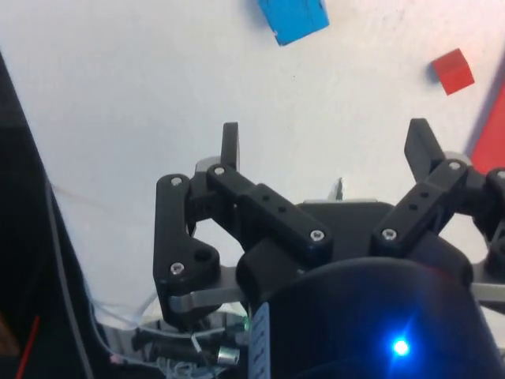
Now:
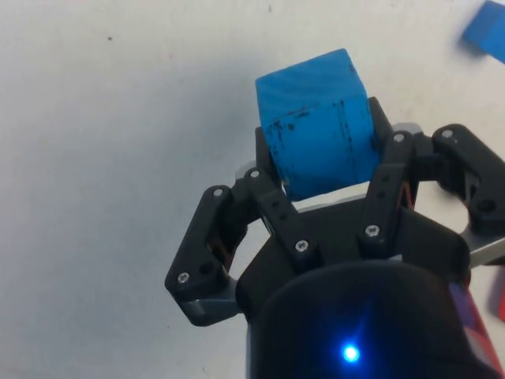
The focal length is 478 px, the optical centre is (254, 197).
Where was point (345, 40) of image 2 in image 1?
out of view
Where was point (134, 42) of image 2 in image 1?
out of view
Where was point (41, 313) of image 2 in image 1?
[113, 170]
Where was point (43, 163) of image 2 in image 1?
[115, 52]
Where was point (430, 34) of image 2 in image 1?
out of view
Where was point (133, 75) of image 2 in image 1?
out of view
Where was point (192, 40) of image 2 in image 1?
out of view
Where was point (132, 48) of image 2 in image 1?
out of view
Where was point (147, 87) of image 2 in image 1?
out of view
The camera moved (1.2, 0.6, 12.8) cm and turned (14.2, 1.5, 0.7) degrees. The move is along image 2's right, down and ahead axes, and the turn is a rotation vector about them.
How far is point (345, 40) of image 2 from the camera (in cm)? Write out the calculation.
Same point in image 1: out of view, so can't triangulate
Estimated depth ≈ 34.4 cm
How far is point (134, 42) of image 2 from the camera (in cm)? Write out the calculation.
Same point in image 1: out of view, so can't triangulate
Estimated depth ≈ 34.1 cm
